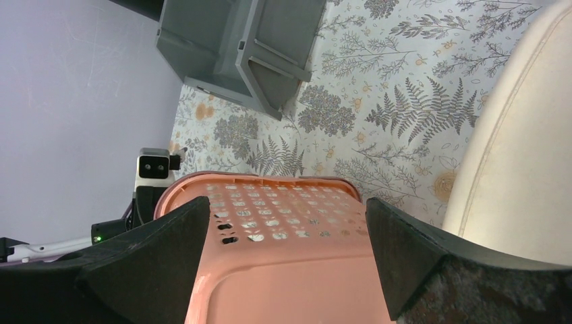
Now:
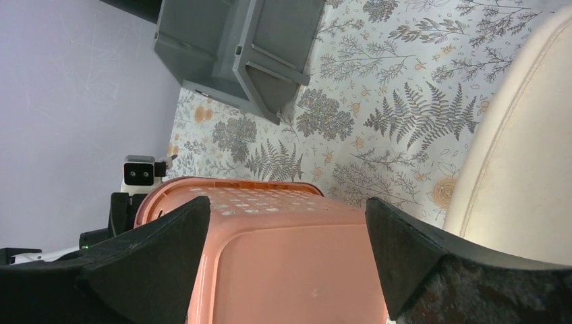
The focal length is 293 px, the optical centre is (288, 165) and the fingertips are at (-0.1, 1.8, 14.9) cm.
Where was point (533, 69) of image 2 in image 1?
[534, 57]
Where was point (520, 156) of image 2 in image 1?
[521, 143]
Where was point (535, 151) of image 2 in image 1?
[536, 138]
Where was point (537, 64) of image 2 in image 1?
[538, 51]
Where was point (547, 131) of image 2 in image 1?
[547, 118]
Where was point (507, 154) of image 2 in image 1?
[507, 144]
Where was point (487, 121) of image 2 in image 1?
[487, 114]
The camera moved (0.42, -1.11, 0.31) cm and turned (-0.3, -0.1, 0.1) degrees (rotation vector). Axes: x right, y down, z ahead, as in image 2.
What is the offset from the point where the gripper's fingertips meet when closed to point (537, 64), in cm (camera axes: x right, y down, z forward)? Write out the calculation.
In image 1: (538, 51)
Lens distortion: small
Corrected for the turn = (538, 51) rotated by (0.3, 0.1, -0.1) degrees = (539, 49)
Disparity in y = 49 - 64 = -15 px
Pixels from centre = 49 - 165 = -116 px
Depth = (focal length · move down - pixels from centre · move ahead) / disparity = (293 · (-1.11) - (-116) · 0.31) / (-15) = (-325.23 - (-35.96)) / (-15) = -289.27 / (-15) = 19.3 cm
Right of the camera ≈ 16.6 cm
Down from the camera ≈ -6.8 cm
Offset = (right, down, depth) - fingertips = (16.6, -6.8, 19.3) - (-0.1, 1.8, 14.9) = (16.7, -8.6, 4.4) cm
Between the fingers? no
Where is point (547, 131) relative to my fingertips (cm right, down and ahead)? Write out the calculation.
In image 1: (547, 118)
Lens distortion: small, but the shift is too small to rely on once the turn is undone
Depth ≈ 18.8 cm
Right of the camera ≈ 16.9 cm
Down from the camera ≈ -2.2 cm
Offset = (right, down, depth) - fingertips = (16.9, -2.2, 18.8) - (-0.1, 1.8, 14.9) = (17.0, -4.0, 3.9) cm
Between the fingers? no
